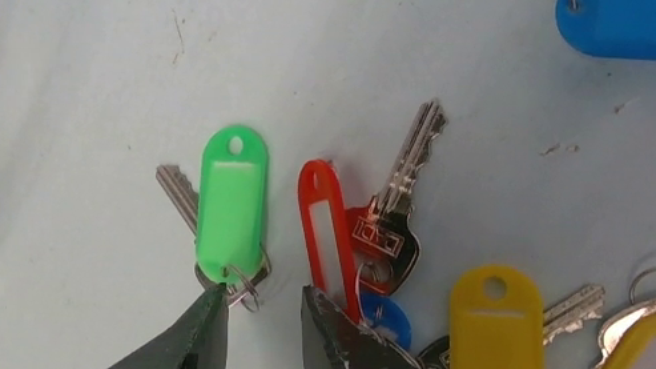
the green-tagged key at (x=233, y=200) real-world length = 2 inches
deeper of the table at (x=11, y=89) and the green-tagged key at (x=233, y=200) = the table
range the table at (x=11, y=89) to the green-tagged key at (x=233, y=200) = 4 inches
